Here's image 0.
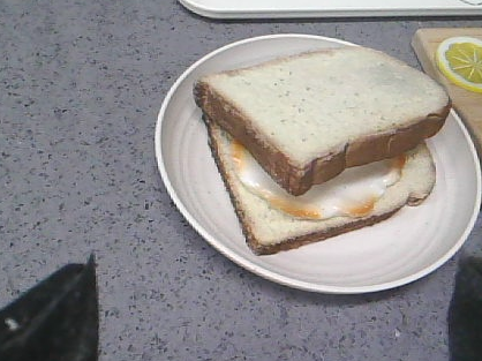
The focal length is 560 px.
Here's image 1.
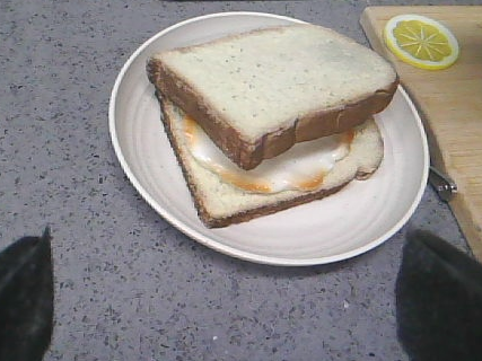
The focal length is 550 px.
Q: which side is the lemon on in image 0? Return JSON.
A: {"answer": "right"}
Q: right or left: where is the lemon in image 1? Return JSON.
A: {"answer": "right"}
